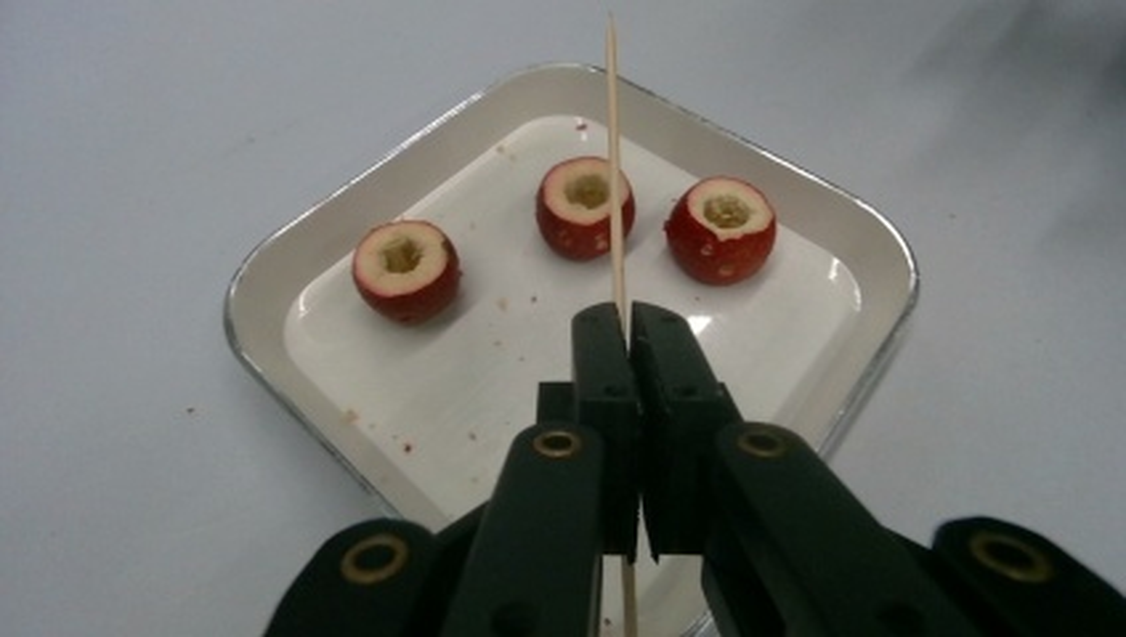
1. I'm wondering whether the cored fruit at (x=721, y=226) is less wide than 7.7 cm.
yes
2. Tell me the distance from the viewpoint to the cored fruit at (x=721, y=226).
16.3 cm
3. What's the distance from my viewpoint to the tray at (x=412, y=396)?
15.6 cm
